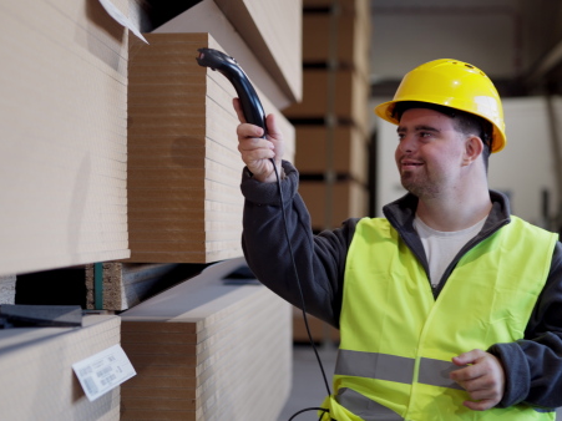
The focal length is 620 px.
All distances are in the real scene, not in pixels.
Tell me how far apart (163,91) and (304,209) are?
19.5 inches

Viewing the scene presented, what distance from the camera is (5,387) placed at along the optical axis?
2.77 ft

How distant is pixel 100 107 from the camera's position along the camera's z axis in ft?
3.69

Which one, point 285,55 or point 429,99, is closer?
point 429,99

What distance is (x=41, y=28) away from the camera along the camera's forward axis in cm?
91

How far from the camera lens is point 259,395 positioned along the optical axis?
2438 millimetres

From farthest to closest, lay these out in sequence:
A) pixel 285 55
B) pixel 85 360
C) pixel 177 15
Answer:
1. pixel 285 55
2. pixel 177 15
3. pixel 85 360

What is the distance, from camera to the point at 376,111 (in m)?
2.21

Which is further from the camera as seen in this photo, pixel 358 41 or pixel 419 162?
pixel 358 41

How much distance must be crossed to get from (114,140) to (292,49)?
158 cm

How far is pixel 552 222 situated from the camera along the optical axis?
7026 millimetres

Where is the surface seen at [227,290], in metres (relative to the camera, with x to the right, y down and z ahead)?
(-0.21, 0.31, 2.41)

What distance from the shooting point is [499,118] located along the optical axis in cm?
195

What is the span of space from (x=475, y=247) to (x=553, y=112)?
19.2 feet

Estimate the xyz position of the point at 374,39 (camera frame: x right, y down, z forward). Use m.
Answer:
(1.36, -2.49, 8.94)

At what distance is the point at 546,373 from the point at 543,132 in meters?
5.98

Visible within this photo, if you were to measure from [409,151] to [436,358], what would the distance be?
62 cm

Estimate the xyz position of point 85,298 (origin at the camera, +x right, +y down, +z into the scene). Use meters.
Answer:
(-0.46, 0.21, 1.47)

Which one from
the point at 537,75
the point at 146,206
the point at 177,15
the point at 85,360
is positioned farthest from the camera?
the point at 537,75

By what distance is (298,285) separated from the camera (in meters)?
1.71

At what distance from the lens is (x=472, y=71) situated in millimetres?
1911

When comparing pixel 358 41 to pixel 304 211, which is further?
pixel 358 41

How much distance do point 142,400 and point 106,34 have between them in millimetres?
903
